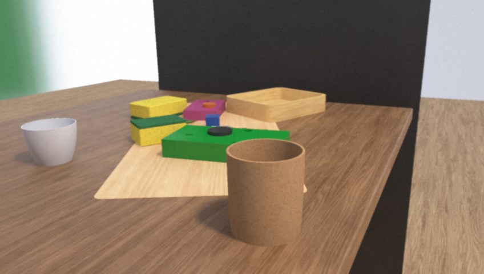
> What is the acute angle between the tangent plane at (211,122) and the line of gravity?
0°.
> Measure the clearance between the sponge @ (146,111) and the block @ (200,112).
0.9 cm.
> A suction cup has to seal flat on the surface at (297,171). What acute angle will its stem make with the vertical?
90°.
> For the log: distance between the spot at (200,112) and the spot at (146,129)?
20.5 cm.
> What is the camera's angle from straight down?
74°.
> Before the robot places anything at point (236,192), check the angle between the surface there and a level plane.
89°.
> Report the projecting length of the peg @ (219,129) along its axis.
0.6 cm.
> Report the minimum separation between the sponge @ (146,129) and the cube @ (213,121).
5.8 cm.
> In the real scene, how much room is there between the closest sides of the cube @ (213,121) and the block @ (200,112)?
5.5 cm.
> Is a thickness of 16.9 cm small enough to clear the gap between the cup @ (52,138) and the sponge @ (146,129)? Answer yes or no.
No.
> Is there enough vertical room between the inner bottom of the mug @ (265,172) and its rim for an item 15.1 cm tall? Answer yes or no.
No.
